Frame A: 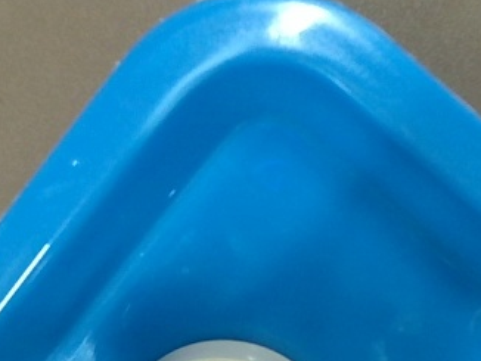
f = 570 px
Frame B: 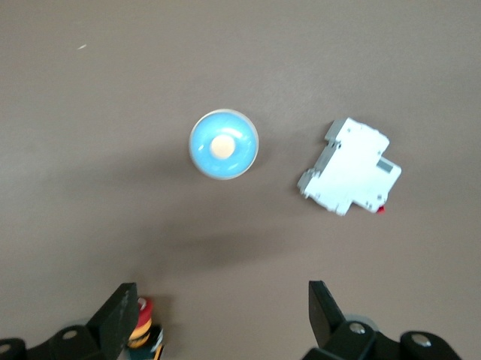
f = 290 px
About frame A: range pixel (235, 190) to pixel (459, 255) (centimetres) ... 5.9
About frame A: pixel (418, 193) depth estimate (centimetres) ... 13.0
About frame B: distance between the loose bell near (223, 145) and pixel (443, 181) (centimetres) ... 22.2
